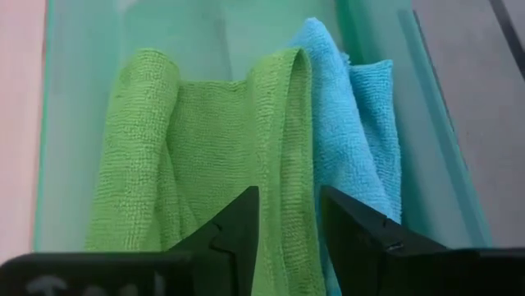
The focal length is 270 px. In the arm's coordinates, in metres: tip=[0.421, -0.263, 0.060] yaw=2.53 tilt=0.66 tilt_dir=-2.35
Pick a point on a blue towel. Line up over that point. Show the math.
Blue towel: pixel (356, 145)
Spot straight below the gripper: (285, 197)
Offset right in the image ≈ 0.034 m
Offset up in the image ≈ 0.025 m
Image right, in the arm's axes = (cos(yaw), sin(yaw)) = (cos(2.53), sin(2.53)) = (-0.819, 0.574)
Image up, in the arm's axes = (-sin(yaw), cos(yaw)) = (-0.574, -0.819)
Move = offset right × image right + offset up × image up = 0.034 × (-0.819, 0.574) + 0.025 × (-0.574, -0.819) = (-0.042, -0.001) m
New position = tip + move = (0.421, -0.263) + (-0.042, -0.001) = (0.379, -0.264) m
Distance to move = √((-0.042)² + (-0.001)²) = 0.042 m
Lined up already (within 0.02 m)? 0.042 ≥ 0.02, so no
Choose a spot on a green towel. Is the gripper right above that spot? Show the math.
Green towel: pixel (208, 138)
Spot straight below the gripper: (285, 197)
Offset right in the image ≈ -0.039 m
Offset up in the image ≈ 0.040 m
Image right, in the arm's axes = (cos(yaw), sin(yaw)) = (cos(2.53), sin(2.53)) = (-0.819, 0.574)
Image up, in the arm's axes = (-sin(yaw), cos(yaw)) = (-0.574, -0.819)
Move = offset right × image right + offset up × image up = -0.039 × (-0.819, 0.574) + 0.040 × (-0.574, -0.819) = (0.009, -0.055) m
New position = tip + move = (0.421, -0.263) + (0.009, -0.055) = (0.430, -0.318) m
Distance to move = √(0.009² + (-0.055)²) = 0.056 m
Lined up (within 0.02 m)? 0.056 ≥ 0.02, so no
